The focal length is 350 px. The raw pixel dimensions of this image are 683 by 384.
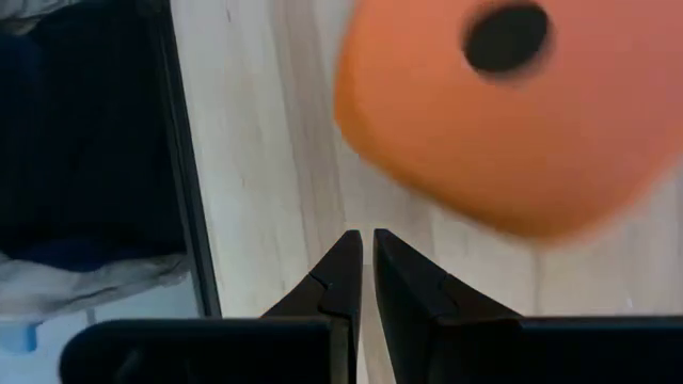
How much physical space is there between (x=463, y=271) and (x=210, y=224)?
5.93 inches

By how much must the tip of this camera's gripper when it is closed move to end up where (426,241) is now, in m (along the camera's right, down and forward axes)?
(0.030, 0.005, 0.056)

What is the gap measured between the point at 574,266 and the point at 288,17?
0.176m

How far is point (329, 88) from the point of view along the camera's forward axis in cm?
17.5

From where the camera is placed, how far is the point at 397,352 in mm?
81

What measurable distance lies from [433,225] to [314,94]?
0.088 m

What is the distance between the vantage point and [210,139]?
211 mm

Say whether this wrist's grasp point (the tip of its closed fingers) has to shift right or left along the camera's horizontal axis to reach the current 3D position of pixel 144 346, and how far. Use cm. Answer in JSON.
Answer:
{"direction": "left", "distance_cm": 3.1}

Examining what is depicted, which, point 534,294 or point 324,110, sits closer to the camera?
point 534,294

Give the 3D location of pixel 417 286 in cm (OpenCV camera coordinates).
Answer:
(1.6, 1.9, 7.0)

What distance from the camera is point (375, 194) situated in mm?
173

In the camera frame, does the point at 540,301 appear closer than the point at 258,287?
Yes

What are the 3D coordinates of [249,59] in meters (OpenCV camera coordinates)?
(-0.050, -0.073, 0.193)

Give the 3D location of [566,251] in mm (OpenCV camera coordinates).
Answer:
(93, 25, 142)

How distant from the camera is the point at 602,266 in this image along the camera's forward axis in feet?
0.451

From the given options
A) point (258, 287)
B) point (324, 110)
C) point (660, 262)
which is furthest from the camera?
point (258, 287)

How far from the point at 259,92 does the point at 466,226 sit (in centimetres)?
12.8

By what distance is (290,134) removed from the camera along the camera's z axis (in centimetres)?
18.7

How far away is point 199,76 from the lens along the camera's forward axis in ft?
0.685

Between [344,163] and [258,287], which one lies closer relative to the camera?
[344,163]

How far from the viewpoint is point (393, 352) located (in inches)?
3.31

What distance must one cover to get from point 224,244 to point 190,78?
104 mm

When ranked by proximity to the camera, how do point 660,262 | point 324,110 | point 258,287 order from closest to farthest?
point 660,262 < point 324,110 < point 258,287

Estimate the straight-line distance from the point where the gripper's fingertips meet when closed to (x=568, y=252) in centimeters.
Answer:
8.9

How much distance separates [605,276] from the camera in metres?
0.137

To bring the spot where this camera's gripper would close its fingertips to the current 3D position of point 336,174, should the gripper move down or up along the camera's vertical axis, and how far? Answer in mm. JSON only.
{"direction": "up", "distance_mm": 27}

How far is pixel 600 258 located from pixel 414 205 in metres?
0.077
